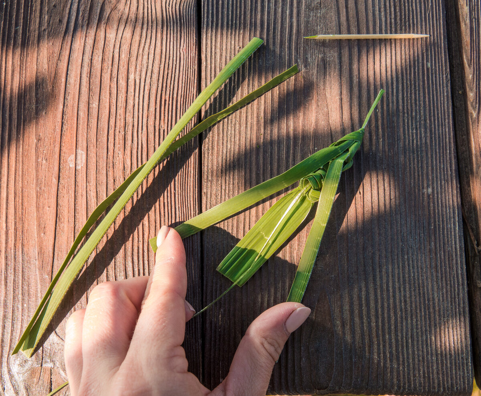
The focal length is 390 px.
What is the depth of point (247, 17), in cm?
24.8
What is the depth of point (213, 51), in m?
0.245
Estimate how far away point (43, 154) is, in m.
0.237
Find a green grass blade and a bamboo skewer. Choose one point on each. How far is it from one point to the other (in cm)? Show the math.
Green grass blade: pixel (121, 203), depth ≈ 22.0 cm
Bamboo skewer: pixel (365, 36), depth ≈ 24.2 cm
Difference in the image plane ≈ 18.0 cm
Depth difference = 24.2 - 22.0 = 2.2 cm
Straight-line distance = √(difference in the image plane² + depth difference²) = √(18.0² + 2.2²) = 18.1 cm
